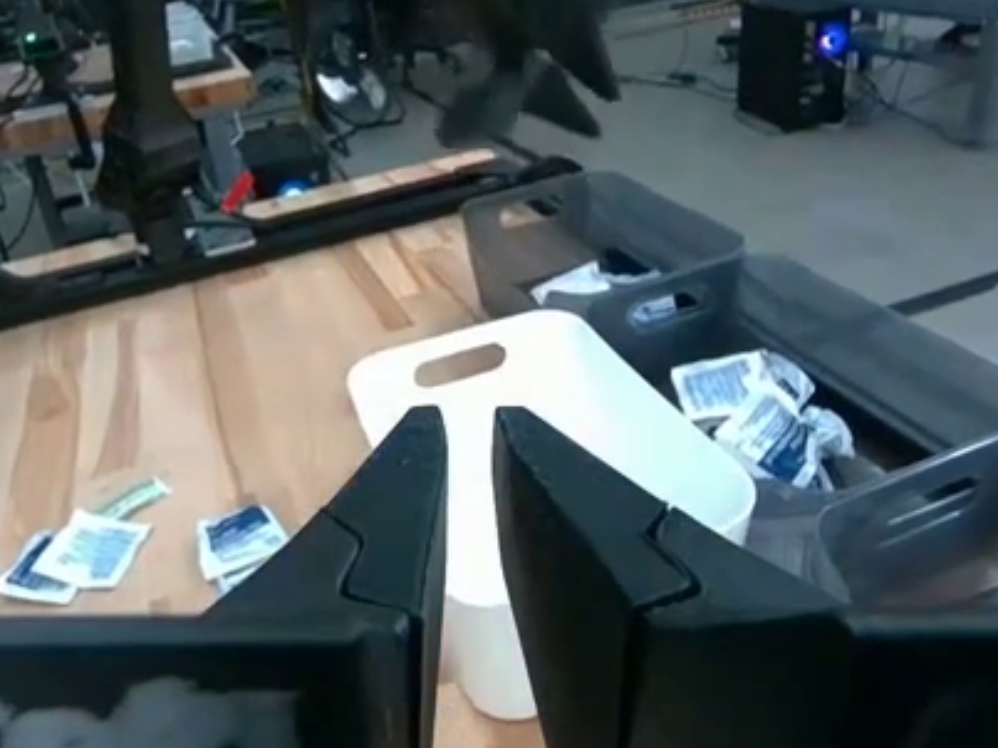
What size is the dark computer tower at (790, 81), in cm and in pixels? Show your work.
Actual size ≈ 47.0 cm
Endpoints: (787, 130), (796, 4)
Apparent size = sqrt((796 - 787)^2 + (130 - 4)^2) = 126 px
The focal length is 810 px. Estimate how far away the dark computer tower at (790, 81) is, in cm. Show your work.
Depth = focal length * actual size / apparent size = 810 * 47.0 / 126 = 302.1 cm
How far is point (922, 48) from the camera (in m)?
2.707
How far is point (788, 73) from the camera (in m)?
3.094
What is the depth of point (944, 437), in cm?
39.7
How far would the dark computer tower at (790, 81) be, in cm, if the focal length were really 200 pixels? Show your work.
Depth = focal length * actual size / apparent size = 200 * 47.0 / 126 = 74.6 cm
